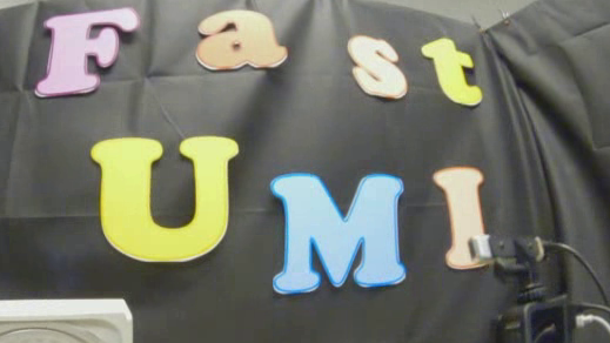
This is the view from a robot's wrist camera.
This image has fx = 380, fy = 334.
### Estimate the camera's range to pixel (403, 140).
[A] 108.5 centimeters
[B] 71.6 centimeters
A

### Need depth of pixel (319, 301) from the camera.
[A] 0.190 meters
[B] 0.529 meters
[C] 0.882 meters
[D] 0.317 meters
C

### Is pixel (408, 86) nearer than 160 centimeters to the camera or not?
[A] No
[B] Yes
B

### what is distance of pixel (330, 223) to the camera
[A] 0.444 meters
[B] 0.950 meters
B

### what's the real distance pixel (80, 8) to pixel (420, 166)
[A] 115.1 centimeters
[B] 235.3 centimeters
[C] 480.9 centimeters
A

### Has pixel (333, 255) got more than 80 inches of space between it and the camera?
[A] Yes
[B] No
B

